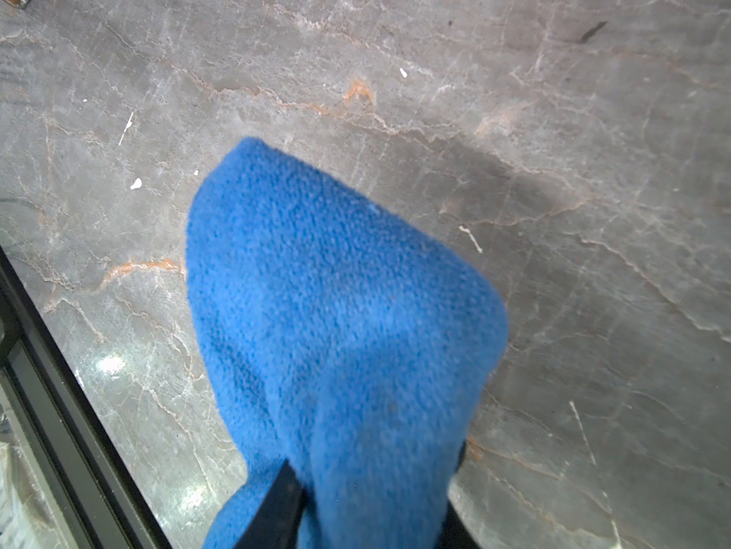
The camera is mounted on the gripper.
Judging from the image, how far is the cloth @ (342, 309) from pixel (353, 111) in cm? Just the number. 13.9
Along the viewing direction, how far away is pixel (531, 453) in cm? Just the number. 13.7
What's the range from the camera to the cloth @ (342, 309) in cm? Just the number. 7.0
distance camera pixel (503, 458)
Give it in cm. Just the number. 14.0
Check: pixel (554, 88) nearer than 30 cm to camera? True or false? True
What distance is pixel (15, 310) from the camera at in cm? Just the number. 24.9
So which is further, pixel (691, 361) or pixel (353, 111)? pixel (353, 111)
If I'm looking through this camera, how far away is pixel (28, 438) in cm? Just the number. 23.3
